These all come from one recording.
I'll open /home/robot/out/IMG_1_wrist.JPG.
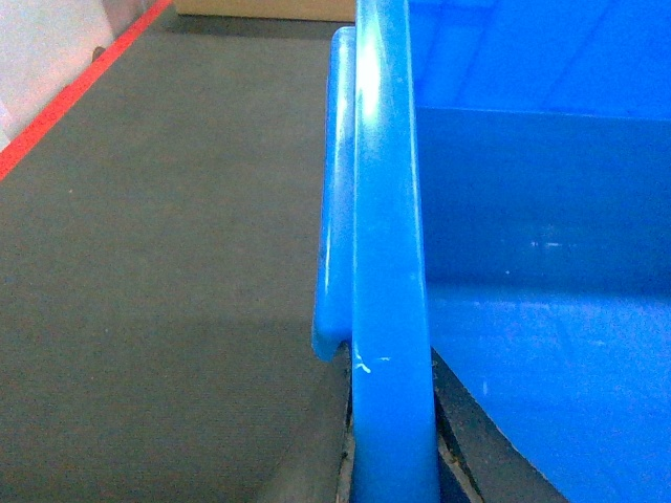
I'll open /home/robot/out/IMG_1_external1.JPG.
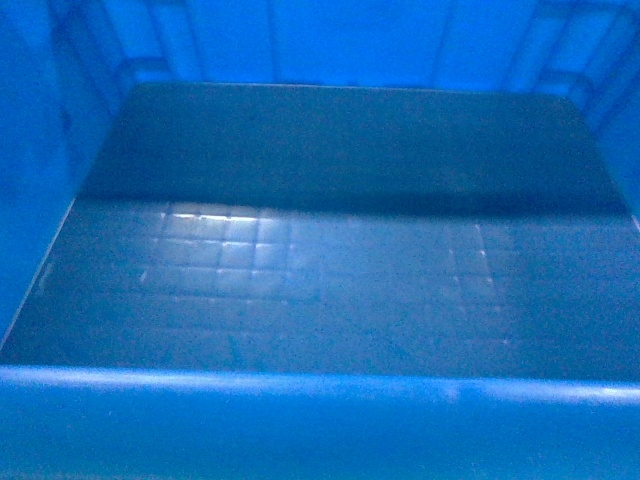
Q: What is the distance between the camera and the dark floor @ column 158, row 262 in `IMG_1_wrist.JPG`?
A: Estimated at 487 millimetres.
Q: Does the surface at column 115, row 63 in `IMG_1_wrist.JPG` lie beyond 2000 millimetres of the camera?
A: No.
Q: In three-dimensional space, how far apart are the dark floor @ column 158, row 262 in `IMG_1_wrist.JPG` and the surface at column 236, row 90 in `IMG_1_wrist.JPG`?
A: 365 millimetres
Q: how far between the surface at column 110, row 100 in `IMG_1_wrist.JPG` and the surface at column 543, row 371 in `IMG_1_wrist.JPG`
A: Close to 740 millimetres.
